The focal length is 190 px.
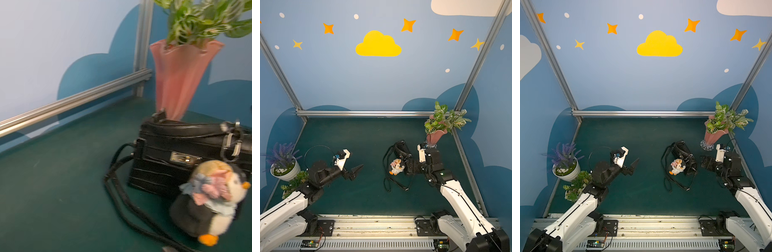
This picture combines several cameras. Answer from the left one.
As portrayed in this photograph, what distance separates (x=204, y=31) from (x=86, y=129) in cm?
32.6

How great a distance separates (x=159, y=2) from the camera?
46.7 centimetres

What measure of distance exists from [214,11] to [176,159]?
25.4cm

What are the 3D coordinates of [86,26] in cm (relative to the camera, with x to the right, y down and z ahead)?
(-11.4, -26.5, 54.5)

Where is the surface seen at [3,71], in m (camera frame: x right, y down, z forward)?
(-0.289, -0.124, 0.402)

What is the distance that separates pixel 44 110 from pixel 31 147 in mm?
98

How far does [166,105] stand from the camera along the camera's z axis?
51.0cm

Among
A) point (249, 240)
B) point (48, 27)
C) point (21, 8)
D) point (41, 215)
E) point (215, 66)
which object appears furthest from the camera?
point (215, 66)

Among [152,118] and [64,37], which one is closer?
[152,118]

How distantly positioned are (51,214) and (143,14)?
646mm

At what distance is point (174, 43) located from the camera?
0.443m

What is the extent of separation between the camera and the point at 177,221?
31.6cm

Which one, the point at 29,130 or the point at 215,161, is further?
the point at 29,130

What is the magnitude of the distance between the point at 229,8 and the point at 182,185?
0.300 m

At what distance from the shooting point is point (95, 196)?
0.361 metres

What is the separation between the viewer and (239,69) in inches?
24.63

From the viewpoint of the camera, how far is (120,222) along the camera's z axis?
12.91 inches

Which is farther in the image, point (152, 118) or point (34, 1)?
point (34, 1)

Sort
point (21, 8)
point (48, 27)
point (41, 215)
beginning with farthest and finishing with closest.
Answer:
point (48, 27), point (21, 8), point (41, 215)

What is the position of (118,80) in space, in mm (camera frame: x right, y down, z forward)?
(-30, -135, 645)

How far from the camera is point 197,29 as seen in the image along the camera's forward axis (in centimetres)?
41.4

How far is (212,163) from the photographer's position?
0.310 metres

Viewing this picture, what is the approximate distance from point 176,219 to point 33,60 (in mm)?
441
